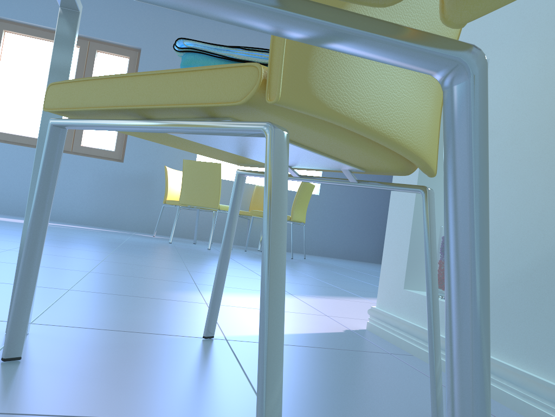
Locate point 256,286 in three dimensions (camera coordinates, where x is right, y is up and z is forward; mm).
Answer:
(-81, -302, 1864)

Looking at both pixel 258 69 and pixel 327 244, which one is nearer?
pixel 258 69

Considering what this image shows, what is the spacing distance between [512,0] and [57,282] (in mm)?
1353

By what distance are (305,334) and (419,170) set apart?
47cm

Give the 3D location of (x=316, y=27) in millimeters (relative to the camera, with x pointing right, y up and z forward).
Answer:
(16, 73, 195)

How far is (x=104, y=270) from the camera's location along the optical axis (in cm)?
169

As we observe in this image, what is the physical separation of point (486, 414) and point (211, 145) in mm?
553

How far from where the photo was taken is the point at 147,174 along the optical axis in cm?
521

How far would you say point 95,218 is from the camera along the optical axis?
508 centimetres

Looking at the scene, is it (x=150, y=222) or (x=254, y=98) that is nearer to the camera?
(x=254, y=98)

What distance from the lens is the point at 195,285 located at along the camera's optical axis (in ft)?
5.46

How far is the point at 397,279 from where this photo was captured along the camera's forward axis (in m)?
1.18

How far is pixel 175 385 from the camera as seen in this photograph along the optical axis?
0.64m

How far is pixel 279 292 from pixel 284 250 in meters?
0.04

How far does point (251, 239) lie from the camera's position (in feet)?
18.0

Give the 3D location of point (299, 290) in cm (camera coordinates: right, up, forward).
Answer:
(9, -33, 194)

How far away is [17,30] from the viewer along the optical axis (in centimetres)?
496

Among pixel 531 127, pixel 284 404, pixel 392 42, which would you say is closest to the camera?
pixel 392 42

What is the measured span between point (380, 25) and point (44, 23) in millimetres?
5679

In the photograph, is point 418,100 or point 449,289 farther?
point 418,100

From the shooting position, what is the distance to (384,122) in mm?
507

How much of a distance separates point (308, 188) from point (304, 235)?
48 centimetres

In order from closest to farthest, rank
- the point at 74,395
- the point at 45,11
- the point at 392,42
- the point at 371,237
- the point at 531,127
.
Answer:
1. the point at 392,42
2. the point at 74,395
3. the point at 531,127
4. the point at 45,11
5. the point at 371,237
